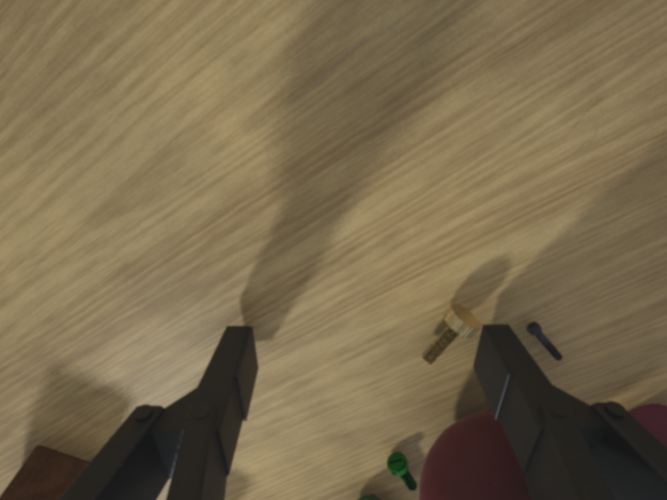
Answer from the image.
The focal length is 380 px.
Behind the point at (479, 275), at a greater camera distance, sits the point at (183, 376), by 1in.
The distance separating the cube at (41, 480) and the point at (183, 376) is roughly 3in.
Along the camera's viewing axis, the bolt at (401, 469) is 7in out.
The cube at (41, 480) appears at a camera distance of 6in.
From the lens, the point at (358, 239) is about 5in away.
